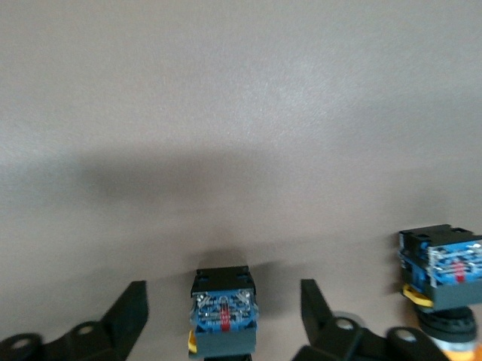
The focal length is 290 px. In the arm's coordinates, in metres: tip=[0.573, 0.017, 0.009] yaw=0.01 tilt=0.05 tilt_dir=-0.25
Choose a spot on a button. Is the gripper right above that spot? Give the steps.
Button: pixel (224, 316)
Going straight down, the gripper lands at: (223, 287)
Offset right in the image ≈ 0.000 m
Offset up in the image ≈ -0.008 m
Image right, in the arm's axes = (cos(yaw), sin(yaw)) = (cos(0.01), sin(0.01)) = (1.000, 0.010)
Image up, in the arm's axes = (-sin(yaw), cos(yaw)) = (-0.010, 1.000)
Move = offset right × image right + offset up × image up = 0.000 × (1.000, 0.010) + (-0.008) × (-0.010, 1.000) = (0.000, -0.008) m
Target = tip + move = (0.573, 0.017) + (0.000, -0.008) = (0.573, 0.009) m
Distance to move = √(0.000² + (-0.008)²) = 0.008 m
Lined up (within 0.02 m)? 0.008 < 0.02, so yes
